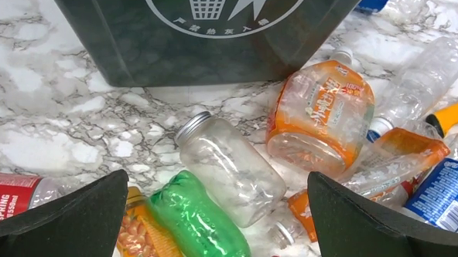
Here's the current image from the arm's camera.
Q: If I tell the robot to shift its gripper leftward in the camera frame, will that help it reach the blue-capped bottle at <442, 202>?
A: no
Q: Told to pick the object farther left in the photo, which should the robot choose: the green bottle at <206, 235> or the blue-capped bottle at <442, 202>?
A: the green bottle
